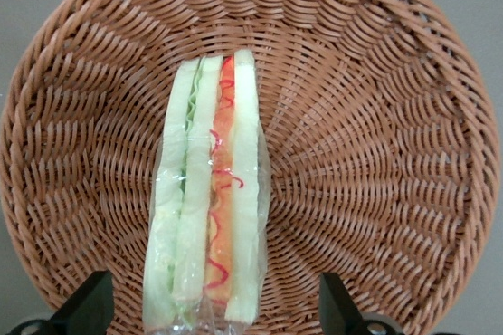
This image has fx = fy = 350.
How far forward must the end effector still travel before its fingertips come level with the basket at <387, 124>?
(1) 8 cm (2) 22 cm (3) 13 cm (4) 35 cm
(1)

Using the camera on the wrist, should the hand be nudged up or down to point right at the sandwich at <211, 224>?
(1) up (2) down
(1)

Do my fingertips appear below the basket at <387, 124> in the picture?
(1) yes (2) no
(1)

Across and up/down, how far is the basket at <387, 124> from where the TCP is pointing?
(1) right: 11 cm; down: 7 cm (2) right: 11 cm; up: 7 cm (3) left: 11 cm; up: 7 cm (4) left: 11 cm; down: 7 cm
(2)

